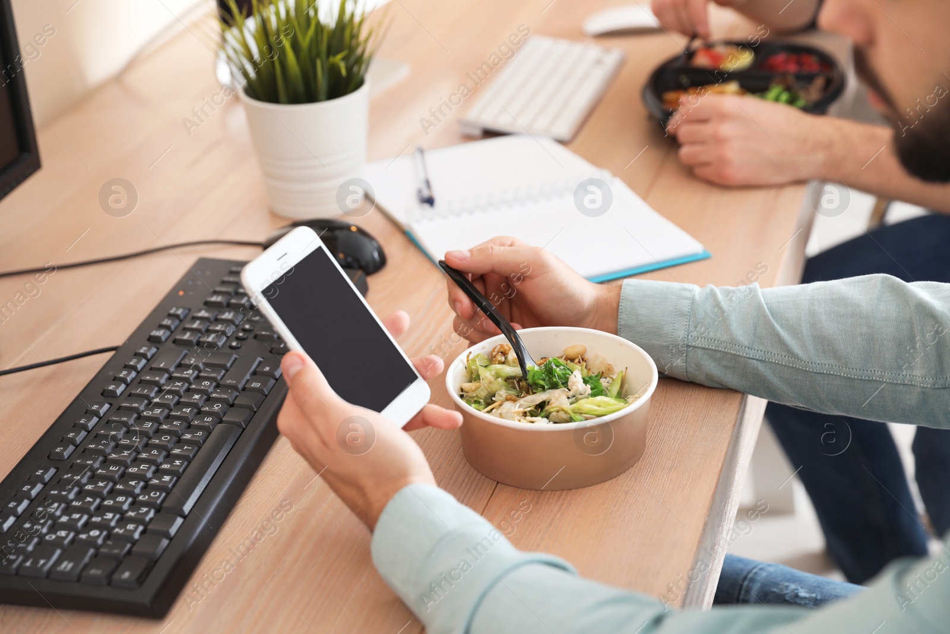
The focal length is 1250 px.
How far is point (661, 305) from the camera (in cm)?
91.1
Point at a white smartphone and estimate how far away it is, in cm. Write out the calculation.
Pixel: (333, 326)
Edge pixels: (267, 250), (411, 415)
Apparent size = sqrt((411 - 267)^2 + (415 - 250)^2) = 219 px
Real size: about 14.2 cm
Depth = focal length * real size / apparent size = 1250 * 14.2 / 219 = 81.1 cm
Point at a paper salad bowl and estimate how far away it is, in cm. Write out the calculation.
Pixel: (563, 439)
Edge pixels: (463, 447), (653, 391)
Apparent size = sqrt((653 - 463)^2 + (447 - 391)^2) = 198 px
Real size: about 12.5 cm
Depth = focal length * real size / apparent size = 1250 * 12.5 / 198 = 78.9 cm
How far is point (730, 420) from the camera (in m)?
0.856
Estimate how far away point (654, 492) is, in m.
0.794
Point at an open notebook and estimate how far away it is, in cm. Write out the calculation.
Pixel: (526, 206)
Edge pixels: (364, 172), (709, 255)
Apparent size = sqrt((709 - 364)^2 + (255 - 172)^2) = 355 px
Real size: about 31.4 cm
Depth = focal length * real size / apparent size = 1250 * 31.4 / 355 = 110.6 cm
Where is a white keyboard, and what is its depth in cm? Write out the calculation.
Pixel: (545, 88)
Edge pixels: (462, 128), (621, 54)
Apparent size = sqrt((621 - 462)^2 + (128 - 54)^2) = 175 px
Real size: about 18.8 cm
Depth = focal length * real size / apparent size = 1250 * 18.8 / 175 = 134.3 cm
